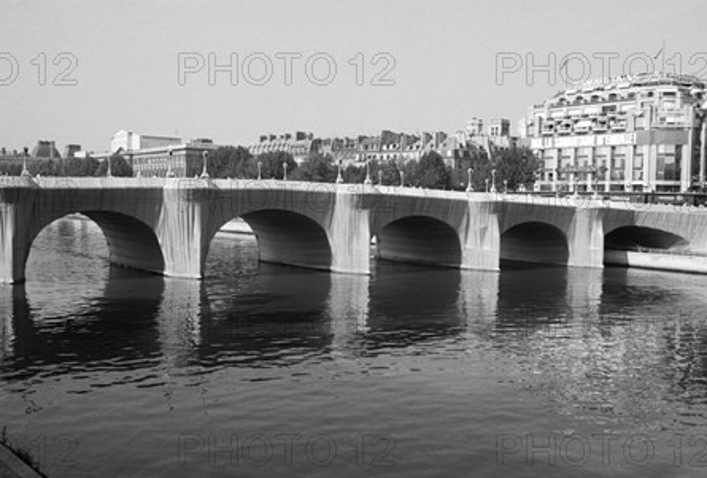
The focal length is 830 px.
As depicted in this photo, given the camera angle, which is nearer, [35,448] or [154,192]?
[35,448]

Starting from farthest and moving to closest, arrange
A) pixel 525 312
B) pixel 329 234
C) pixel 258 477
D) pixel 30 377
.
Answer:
pixel 329 234 → pixel 525 312 → pixel 30 377 → pixel 258 477

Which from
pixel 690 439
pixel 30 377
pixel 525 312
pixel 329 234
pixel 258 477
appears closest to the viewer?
pixel 258 477

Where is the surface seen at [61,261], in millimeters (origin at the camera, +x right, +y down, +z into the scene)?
(-26273, 2002, 74194)

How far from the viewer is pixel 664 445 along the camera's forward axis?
26156 millimetres

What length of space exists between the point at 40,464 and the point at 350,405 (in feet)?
36.6

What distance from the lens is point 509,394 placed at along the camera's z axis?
3185 centimetres

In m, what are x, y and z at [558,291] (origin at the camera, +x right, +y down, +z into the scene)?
(15.53, 3.98, 63.49)

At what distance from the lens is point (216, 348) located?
38.6 metres

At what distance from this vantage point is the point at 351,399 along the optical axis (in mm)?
30396

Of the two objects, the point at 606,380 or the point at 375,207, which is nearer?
the point at 606,380

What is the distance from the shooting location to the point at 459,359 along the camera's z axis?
3791cm

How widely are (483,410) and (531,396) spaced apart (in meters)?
3.17

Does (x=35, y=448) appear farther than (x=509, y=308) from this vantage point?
No

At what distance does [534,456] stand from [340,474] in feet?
19.8

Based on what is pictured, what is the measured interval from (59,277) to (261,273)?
52.9 ft

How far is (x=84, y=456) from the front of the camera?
2300 centimetres

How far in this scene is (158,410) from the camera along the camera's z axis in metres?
28.0

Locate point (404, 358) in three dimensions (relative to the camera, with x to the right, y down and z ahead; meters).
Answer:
(2.31, 5.42, 37.91)

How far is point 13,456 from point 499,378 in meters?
20.8

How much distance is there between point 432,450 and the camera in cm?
2481

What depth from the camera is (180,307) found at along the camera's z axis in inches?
1945

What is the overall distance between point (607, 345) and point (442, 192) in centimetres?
3311
